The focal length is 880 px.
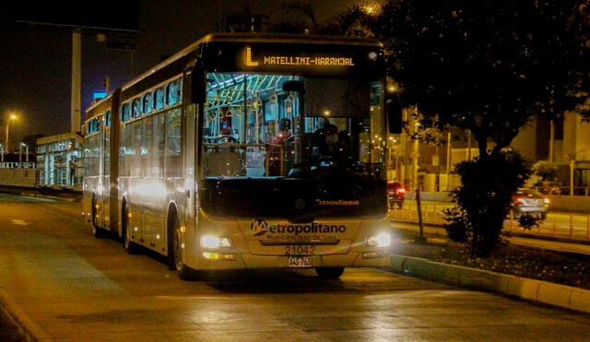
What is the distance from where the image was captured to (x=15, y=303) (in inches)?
456

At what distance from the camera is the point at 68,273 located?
50.7 feet

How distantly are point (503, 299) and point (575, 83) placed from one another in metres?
4.58

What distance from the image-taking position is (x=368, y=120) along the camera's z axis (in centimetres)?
1305

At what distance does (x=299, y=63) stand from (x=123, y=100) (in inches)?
326

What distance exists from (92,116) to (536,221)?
44.8 ft

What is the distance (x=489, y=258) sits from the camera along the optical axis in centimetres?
1619

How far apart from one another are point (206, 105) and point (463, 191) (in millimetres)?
5673

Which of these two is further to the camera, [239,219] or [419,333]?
[239,219]

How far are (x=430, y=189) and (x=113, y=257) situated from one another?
50.2 metres

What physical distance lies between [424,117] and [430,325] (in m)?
7.51

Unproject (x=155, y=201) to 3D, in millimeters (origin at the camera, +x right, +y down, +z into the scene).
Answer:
(-2587, 564, 16328)

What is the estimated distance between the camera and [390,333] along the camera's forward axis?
9656 millimetres

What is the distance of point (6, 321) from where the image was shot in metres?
10.5

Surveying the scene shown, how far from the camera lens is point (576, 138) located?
57.3 meters

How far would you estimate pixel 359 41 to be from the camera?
13.3 meters

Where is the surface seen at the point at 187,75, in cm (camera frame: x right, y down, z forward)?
(-170, -152, 1397)

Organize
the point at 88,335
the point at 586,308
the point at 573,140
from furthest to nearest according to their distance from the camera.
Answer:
the point at 573,140 → the point at 586,308 → the point at 88,335

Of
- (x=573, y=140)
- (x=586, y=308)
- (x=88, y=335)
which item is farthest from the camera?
(x=573, y=140)

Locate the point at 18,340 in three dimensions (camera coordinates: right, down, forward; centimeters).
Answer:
(-292, 180, 933)

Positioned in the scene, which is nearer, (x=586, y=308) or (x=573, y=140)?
(x=586, y=308)

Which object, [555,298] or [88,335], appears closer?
[88,335]

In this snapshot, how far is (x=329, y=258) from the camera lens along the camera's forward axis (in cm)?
1299
